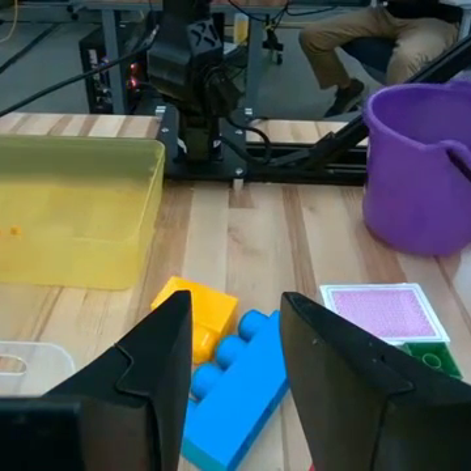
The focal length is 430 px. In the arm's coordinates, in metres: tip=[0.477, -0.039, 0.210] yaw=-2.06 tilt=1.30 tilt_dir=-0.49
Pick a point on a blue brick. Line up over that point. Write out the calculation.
Blue brick: at (237, 391)
Where the gripper would land: below the picture
Offset right in the picture ≈ 0.011 m
Offset up in the picture ≈ 0.096 m
Picture right, in the arm's axes = (cos(yaw), sin(yaw)) = (cos(-2.06), sin(-2.06)) = (-0.470, -0.883)
Picture up, in the arm's axes = (-sin(yaw), cos(yaw)) = (0.883, -0.470)
Move = offset right × picture right + offset up × picture up = 0.011 × (-0.470, -0.883) + 0.096 × (0.883, -0.470) = (0.080, -0.055) m
New position = tip + move = (0.477, -0.039) + (0.080, -0.055) = (0.557, -0.094) m
Length of the move = √(0.080² + (-0.055)²) = 0.097 m
Lined up before the move (within 0.02 m)? 0.097 ≥ 0.02, so no
